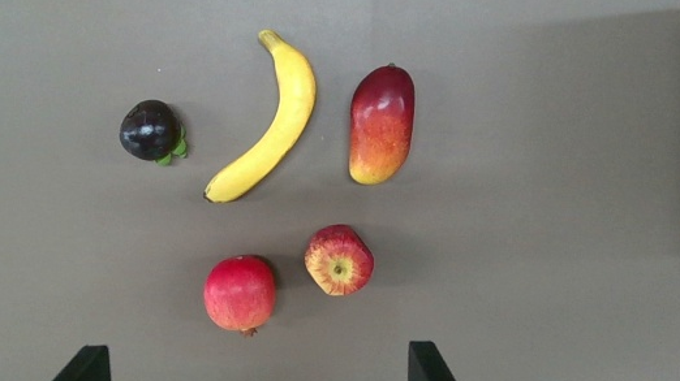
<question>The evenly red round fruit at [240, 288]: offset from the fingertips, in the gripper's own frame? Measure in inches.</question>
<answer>Left by 1.8 in, down by 3.8 in and forward by 13.7 in</answer>
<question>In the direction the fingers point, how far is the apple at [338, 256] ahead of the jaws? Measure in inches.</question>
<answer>13.4 in</answer>
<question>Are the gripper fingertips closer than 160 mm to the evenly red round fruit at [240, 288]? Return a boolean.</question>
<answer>False</answer>
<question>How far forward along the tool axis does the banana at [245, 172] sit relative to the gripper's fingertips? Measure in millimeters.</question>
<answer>362 mm</answer>
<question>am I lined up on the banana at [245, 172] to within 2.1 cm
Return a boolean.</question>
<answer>False</answer>
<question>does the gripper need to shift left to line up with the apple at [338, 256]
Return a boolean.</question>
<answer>False</answer>
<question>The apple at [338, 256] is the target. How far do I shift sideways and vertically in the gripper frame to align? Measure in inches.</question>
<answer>Right by 2.1 in and down by 2.4 in</answer>
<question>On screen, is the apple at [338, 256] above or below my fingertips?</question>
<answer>Above</answer>
